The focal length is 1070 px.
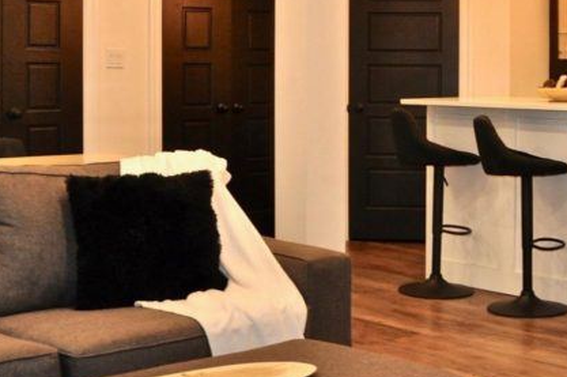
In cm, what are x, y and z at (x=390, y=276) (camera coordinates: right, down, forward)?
(64, 53, 646)

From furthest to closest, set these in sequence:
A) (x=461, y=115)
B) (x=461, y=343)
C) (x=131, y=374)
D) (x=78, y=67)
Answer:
(x=78, y=67), (x=461, y=115), (x=461, y=343), (x=131, y=374)

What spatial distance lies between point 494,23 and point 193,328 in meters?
4.88

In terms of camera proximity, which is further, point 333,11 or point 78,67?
point 78,67

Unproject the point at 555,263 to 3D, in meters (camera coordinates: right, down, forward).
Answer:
(1.43, 0.40, 5.57)

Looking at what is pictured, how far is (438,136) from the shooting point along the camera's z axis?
620cm

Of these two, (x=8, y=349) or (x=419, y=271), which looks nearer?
(x=8, y=349)

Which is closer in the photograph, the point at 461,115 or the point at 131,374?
the point at 131,374

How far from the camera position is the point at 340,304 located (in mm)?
3809

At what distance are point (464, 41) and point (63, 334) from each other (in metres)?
4.96

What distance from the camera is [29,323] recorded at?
11.2ft

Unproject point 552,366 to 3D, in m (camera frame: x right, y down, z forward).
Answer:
(1.13, 0.75, 4.47)

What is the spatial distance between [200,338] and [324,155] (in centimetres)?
170

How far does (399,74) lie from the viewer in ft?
25.3

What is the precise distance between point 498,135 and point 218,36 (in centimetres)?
263

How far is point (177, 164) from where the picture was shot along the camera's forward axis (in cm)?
401

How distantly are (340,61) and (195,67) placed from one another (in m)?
2.73

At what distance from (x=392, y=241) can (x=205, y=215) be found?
4118mm

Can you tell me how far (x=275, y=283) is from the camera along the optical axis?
3711mm

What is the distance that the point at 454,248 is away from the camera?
20.2 feet

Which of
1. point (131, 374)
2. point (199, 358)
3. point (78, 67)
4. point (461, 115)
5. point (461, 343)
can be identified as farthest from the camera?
point (78, 67)

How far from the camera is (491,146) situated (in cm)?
539

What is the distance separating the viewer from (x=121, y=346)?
3.21 m
